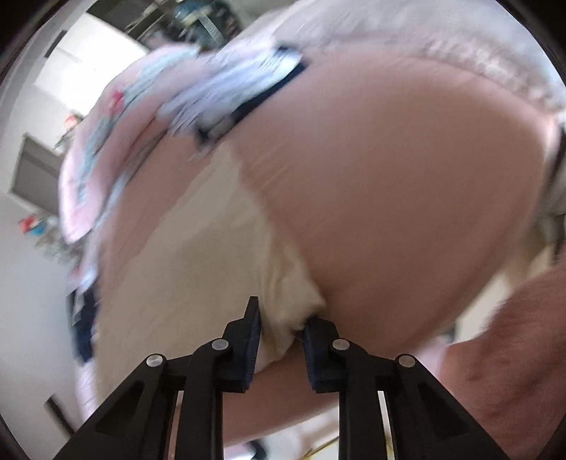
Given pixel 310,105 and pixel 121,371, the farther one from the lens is pixel 121,371.
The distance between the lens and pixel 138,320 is 24.0 centimetres.
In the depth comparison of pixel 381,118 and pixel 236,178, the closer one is pixel 381,118.
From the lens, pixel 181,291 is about 20.2 centimetres away.
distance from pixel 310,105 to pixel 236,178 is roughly 11.3 centimetres
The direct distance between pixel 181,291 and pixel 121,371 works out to 23.0 centimetres.
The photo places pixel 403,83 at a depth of 14.1 centimetres.
